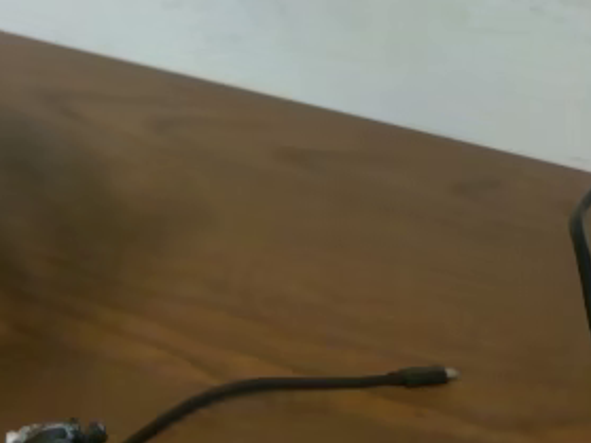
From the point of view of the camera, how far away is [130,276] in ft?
1.279

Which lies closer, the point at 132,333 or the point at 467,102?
the point at 132,333

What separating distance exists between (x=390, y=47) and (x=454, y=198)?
162mm

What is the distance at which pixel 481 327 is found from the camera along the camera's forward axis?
1.237 ft

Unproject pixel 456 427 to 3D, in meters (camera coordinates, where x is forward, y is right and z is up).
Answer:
(0.313, 0.075, -0.096)

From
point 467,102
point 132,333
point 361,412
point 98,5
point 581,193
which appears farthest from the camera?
point 98,5

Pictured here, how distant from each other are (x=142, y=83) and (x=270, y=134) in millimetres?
131

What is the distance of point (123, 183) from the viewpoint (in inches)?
18.58

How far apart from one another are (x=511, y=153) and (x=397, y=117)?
4.27 inches

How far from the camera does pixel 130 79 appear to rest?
62.5 centimetres

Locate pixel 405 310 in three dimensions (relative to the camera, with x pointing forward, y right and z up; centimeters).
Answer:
(38.5, 6.3, -5.0)

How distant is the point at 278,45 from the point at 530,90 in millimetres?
225

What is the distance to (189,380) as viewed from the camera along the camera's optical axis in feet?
1.079

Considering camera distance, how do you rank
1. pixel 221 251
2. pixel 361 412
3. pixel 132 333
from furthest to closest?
pixel 221 251
pixel 132 333
pixel 361 412

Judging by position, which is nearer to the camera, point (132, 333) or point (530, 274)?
point (132, 333)

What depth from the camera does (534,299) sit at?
0.403 metres

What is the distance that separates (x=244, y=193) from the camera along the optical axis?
1.569 ft

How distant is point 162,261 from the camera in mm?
403

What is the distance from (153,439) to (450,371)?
0.142 meters

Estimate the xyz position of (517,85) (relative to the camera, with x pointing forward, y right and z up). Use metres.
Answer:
(0.573, 0.192, 0.118)

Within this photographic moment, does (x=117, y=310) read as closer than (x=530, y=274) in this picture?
Yes

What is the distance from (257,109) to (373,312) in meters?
0.276

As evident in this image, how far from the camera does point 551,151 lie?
23.33 inches
